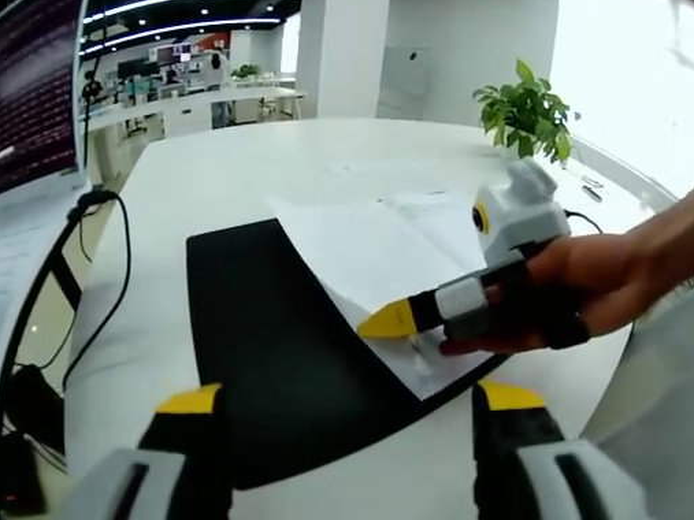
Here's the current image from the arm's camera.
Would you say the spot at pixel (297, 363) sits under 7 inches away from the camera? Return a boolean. false
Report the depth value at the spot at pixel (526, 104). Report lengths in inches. approx. 29.2 inches
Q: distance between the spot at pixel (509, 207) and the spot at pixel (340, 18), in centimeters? approx. 296.7 centimeters
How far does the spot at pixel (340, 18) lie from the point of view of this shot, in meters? approx. 2.061 meters
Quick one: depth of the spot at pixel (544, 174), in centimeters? approx. 17.6 centimeters
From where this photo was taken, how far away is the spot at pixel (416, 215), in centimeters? approx. 42.7 centimeters
